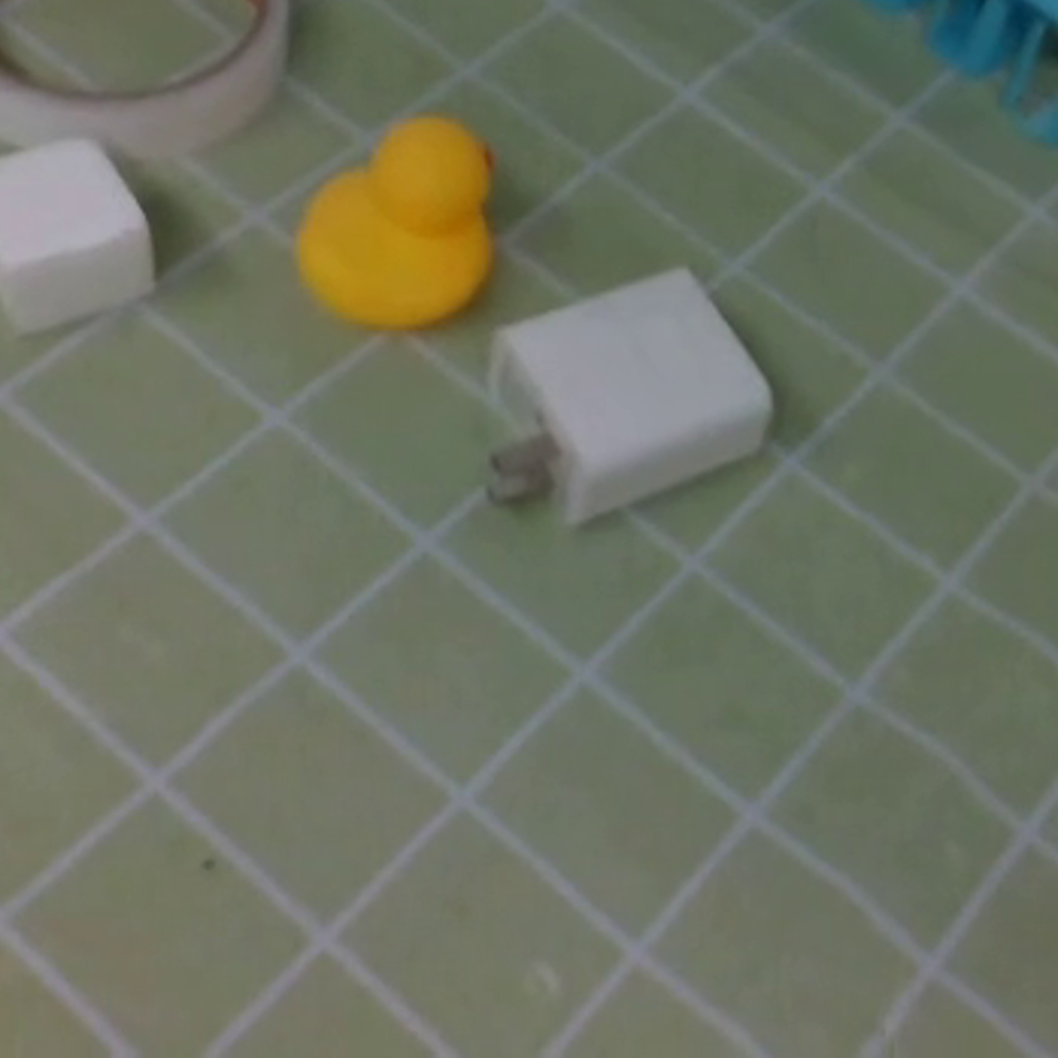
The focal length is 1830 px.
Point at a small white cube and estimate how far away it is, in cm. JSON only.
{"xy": [56, 228], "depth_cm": 42.7}
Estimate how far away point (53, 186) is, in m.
0.434
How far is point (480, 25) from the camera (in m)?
0.529
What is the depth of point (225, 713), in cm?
39.4
